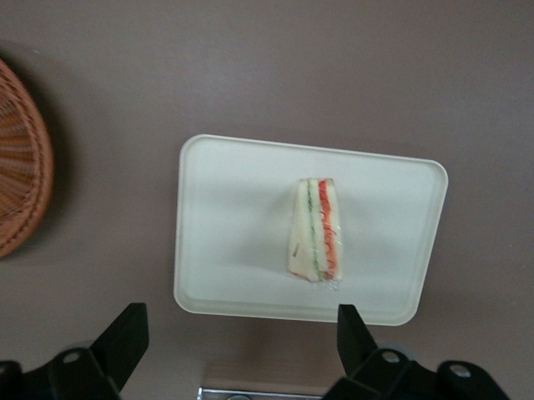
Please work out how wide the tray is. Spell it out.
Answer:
twenty-seven centimetres
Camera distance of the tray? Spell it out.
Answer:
forty-seven centimetres
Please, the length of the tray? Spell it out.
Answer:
thirty-nine centimetres
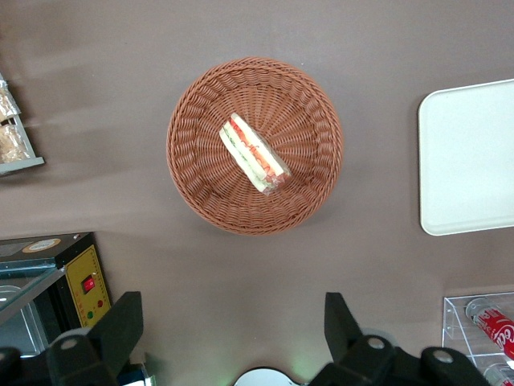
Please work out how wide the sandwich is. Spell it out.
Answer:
five centimetres
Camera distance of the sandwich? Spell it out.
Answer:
forty-seven centimetres
